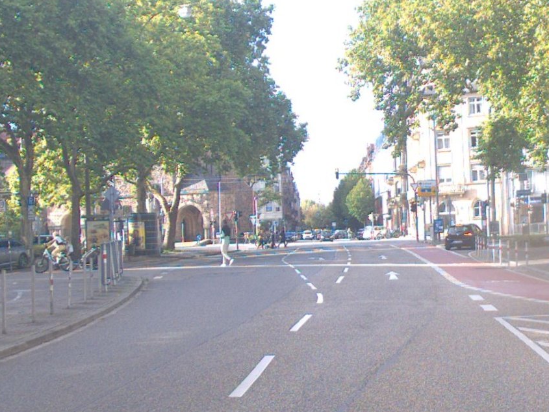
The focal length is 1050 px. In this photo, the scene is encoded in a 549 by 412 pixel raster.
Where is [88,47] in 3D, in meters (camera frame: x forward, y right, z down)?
(49.76, -8.39, -6.88)

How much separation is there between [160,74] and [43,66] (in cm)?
1139

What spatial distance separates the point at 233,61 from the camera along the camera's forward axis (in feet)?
253

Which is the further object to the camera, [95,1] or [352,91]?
[95,1]

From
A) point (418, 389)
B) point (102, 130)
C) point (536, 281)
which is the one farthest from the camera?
point (102, 130)

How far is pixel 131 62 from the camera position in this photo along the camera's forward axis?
56891 mm

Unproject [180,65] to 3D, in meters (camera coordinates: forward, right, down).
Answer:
(64.21, -5.54, -7.98)

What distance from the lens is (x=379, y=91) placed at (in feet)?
151

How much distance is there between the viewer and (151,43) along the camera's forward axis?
2739 inches

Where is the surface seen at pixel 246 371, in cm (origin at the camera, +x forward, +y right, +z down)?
(1133, -29, 169)

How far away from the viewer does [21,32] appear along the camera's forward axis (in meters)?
52.7

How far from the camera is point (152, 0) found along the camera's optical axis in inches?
2416

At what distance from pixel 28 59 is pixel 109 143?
7.84 metres

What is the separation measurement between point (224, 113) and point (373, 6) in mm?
31404

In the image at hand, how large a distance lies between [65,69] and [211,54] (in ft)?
68.3

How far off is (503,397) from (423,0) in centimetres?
2637

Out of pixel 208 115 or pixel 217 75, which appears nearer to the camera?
pixel 208 115

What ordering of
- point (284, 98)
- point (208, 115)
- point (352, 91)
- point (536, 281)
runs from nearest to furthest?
1. point (536, 281)
2. point (352, 91)
3. point (208, 115)
4. point (284, 98)

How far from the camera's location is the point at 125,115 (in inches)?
2332

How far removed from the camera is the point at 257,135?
72.6 metres

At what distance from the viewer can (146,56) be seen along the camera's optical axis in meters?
57.6

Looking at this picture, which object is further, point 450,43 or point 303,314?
point 450,43

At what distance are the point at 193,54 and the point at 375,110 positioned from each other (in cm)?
1904
